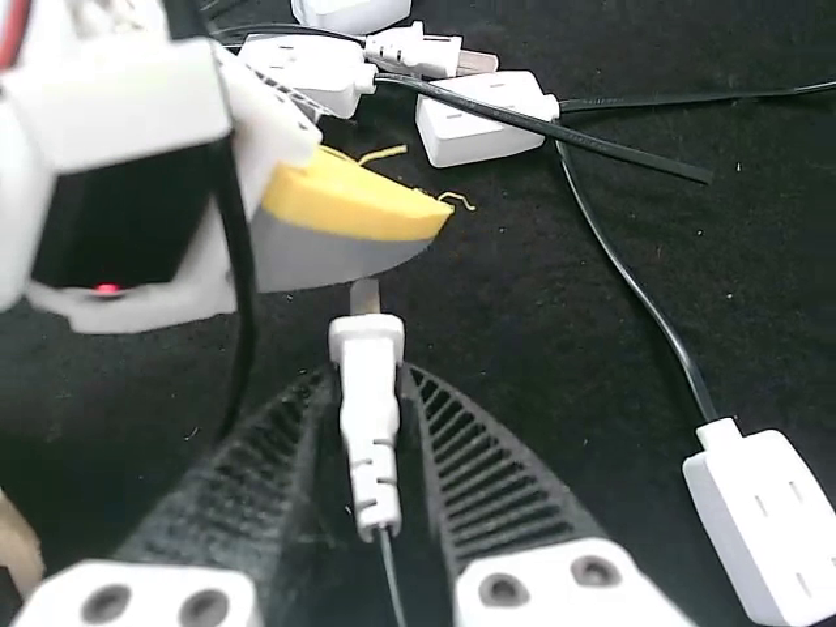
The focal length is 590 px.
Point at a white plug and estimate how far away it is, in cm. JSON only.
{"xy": [767, 516], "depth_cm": 16.4}
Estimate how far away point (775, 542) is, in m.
0.16
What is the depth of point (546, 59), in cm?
27.4
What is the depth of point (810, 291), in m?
0.22
